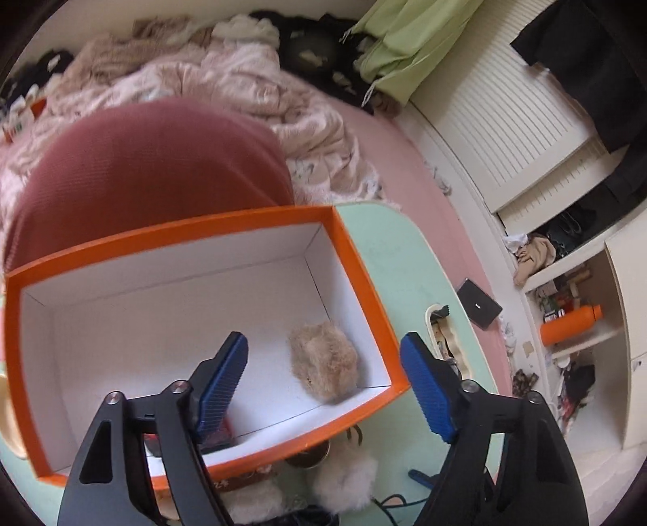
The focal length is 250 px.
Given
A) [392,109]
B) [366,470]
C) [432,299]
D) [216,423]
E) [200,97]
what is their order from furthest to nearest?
1. [392,109]
2. [200,97]
3. [432,299]
4. [366,470]
5. [216,423]

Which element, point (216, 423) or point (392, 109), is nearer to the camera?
point (216, 423)

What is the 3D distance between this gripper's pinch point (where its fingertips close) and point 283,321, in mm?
56

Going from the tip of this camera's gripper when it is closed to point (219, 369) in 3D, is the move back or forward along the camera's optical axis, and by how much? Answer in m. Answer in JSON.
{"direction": "back", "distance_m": 0.051}

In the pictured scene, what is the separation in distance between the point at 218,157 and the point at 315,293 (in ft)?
0.469

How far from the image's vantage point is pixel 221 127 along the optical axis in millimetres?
195

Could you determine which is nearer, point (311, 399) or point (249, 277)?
point (311, 399)

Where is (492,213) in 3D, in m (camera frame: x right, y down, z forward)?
(0.521, -0.176, 0.613)

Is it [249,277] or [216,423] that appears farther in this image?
[249,277]

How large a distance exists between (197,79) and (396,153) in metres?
0.612

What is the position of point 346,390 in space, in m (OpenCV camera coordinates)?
(0.016, 0.077, 0.146)

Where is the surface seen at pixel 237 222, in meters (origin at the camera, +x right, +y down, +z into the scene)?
(-0.049, -0.028, 0.137)

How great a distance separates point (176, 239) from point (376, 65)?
0.889 metres

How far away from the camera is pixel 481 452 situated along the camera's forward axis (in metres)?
0.040

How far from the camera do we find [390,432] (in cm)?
16.8

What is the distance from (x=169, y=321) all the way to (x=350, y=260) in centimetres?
13.3

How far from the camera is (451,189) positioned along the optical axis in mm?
719

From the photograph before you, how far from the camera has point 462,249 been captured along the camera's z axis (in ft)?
2.066

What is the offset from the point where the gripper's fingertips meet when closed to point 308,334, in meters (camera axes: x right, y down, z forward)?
(-0.008, 0.007, 0.027)

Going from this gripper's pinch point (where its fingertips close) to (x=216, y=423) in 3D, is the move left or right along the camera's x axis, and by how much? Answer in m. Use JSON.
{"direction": "left", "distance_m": 0.036}

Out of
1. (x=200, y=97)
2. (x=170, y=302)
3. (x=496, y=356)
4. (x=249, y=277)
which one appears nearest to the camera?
(x=170, y=302)

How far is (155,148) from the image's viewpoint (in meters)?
0.149

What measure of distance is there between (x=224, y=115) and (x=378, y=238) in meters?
0.214

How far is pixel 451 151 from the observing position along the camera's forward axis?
68.9 centimetres

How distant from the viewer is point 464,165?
2.174ft

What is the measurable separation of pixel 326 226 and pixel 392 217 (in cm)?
14.2

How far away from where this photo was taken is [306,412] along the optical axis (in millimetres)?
153
